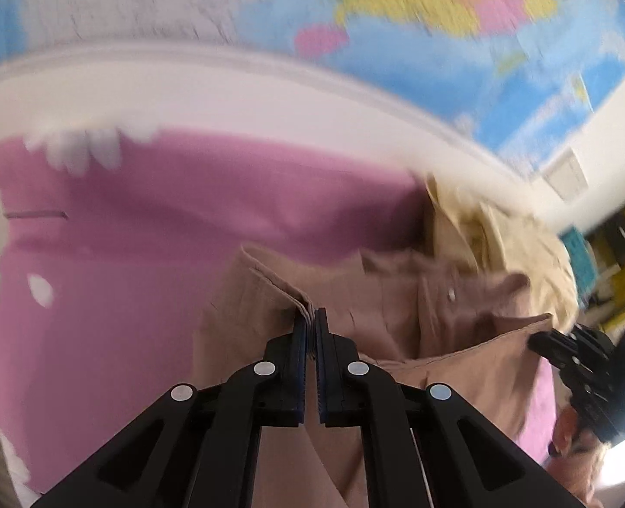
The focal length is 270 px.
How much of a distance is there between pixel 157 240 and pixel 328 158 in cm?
20.0

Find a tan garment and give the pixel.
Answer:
(352,299)

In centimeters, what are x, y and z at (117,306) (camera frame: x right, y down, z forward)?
(-16.7, 4.5, 17.9)

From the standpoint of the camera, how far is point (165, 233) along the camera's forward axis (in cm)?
24.6

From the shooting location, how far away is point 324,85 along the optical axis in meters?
0.22

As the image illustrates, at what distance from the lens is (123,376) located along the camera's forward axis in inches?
6.15

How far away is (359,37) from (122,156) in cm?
25.2

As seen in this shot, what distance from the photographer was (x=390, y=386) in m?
0.07

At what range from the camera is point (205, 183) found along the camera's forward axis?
9.91 inches

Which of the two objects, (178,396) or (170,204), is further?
(170,204)

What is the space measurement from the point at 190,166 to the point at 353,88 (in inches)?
7.13

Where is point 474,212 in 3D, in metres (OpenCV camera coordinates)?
(0.216, -0.055, 0.304)

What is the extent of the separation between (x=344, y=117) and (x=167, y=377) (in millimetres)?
299

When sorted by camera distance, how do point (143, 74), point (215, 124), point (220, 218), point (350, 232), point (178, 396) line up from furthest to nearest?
point (350, 232) > point (220, 218) > point (215, 124) > point (143, 74) > point (178, 396)

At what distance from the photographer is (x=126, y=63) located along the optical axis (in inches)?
5.68

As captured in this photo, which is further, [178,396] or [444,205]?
[444,205]

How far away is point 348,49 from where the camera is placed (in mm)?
186

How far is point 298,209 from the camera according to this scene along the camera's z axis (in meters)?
0.31
